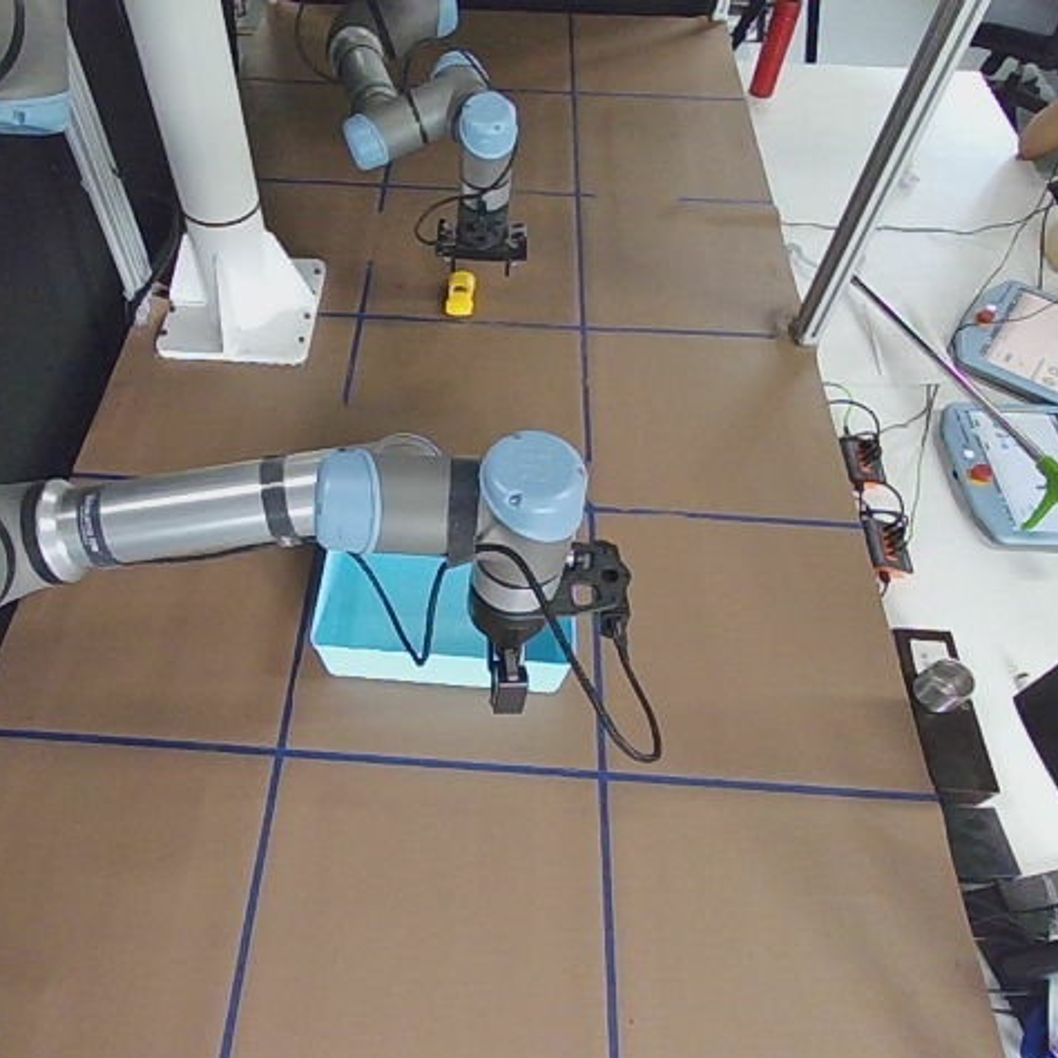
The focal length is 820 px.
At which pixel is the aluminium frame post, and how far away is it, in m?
(885, 177), 1.174 m
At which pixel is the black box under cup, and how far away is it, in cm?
(956, 753), 106.2 cm
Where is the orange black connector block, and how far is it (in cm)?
(887, 534), 128.9 cm
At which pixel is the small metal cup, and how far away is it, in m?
(945, 684), 1.091 m
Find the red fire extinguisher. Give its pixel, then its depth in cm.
(780, 32), 199.5 cm
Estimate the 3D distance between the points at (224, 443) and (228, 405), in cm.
7.9
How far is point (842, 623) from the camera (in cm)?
112.3
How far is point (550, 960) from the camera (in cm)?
89.2
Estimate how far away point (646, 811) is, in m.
0.981
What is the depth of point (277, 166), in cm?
175.5
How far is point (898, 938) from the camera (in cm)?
90.5
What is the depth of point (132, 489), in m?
0.723
